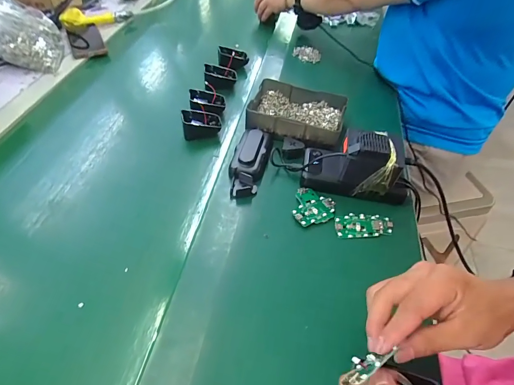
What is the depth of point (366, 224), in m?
0.42
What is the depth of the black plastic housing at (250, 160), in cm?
48.4
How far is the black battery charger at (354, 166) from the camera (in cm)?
44.1
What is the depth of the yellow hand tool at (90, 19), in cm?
81.5
